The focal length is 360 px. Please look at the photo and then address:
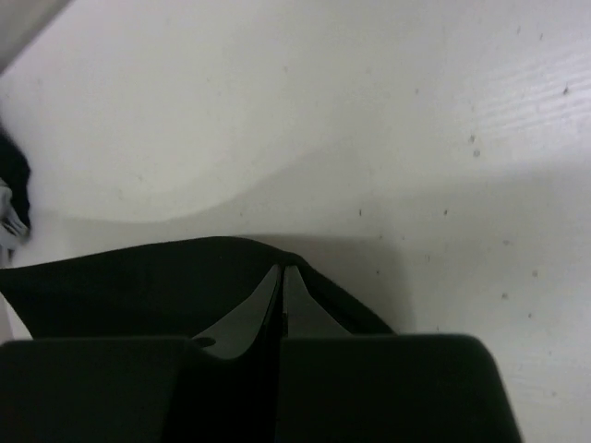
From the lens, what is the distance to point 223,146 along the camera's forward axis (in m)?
0.291

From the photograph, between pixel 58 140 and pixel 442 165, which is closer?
pixel 442 165

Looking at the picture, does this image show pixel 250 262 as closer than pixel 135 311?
Yes

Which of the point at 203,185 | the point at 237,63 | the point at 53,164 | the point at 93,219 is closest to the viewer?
the point at 237,63

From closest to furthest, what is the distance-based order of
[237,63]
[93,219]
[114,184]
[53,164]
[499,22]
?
[499,22], [237,63], [114,184], [93,219], [53,164]

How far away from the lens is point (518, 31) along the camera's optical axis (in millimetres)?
175

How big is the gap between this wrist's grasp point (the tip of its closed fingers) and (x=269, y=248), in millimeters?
125

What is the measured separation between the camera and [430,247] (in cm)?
21.4

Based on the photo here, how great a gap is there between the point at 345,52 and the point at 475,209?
0.122 meters

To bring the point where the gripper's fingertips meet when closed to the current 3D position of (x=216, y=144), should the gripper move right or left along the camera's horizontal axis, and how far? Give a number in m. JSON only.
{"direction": "left", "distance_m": 0.061}

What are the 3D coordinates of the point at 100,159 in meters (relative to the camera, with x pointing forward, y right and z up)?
(0.393, -0.215, 0.072)

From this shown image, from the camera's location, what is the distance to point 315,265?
26.0cm

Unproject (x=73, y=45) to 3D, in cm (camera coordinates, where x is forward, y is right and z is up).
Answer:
(38.9, -24.3, 19.4)

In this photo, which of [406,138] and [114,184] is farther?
[114,184]

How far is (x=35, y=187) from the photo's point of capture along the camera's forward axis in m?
0.491

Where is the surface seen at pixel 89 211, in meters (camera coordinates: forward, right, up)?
(0.423, -0.244, 0.015)

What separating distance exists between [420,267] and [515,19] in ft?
0.449

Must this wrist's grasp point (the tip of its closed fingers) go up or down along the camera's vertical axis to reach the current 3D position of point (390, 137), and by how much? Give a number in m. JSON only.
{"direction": "up", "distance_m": 0.072}

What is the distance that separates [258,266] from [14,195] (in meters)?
0.429

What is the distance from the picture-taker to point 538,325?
0.189 m

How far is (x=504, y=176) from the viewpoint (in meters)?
0.188

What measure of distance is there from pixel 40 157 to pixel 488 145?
522mm

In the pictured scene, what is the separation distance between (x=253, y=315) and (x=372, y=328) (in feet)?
0.513

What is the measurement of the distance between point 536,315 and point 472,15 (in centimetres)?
16.0

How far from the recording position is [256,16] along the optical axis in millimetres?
256

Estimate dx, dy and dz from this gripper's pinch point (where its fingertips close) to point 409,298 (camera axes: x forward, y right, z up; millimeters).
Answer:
(77, 75, -27)

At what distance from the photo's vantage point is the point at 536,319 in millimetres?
189
